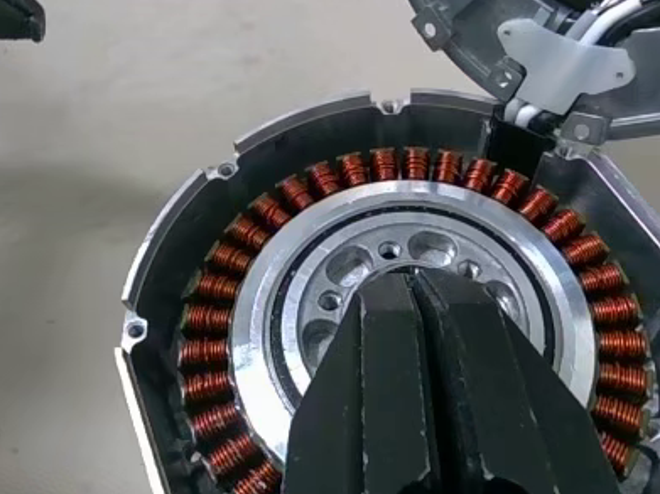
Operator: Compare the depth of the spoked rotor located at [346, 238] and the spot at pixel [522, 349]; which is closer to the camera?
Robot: the spot at pixel [522, 349]
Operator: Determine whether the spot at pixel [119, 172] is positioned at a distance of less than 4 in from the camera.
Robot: no
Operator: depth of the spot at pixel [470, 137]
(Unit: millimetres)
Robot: 127 mm
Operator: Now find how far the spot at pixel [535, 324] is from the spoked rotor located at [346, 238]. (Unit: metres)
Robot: 0.034 m
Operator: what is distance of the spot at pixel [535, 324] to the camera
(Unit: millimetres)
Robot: 104 mm
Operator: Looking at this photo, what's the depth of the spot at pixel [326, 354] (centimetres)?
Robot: 8.2 cm
